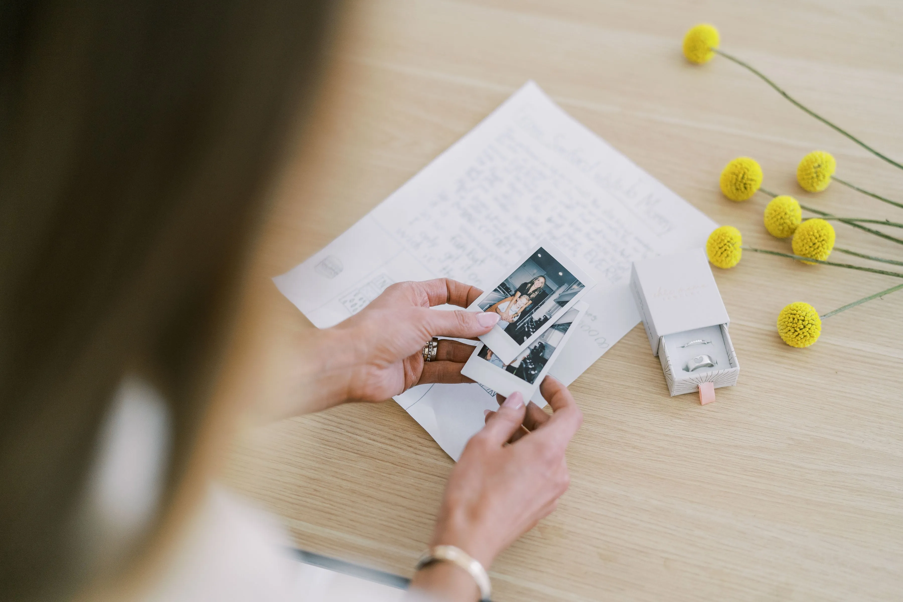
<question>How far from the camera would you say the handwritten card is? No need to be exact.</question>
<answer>53 cm.</answer>
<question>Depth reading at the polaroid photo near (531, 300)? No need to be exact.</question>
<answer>46 cm.</answer>
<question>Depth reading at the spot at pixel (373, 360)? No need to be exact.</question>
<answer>43 cm.</answer>
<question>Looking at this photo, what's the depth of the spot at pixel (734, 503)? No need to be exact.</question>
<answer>43 cm.</answer>
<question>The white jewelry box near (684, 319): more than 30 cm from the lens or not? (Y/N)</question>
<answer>Y.</answer>
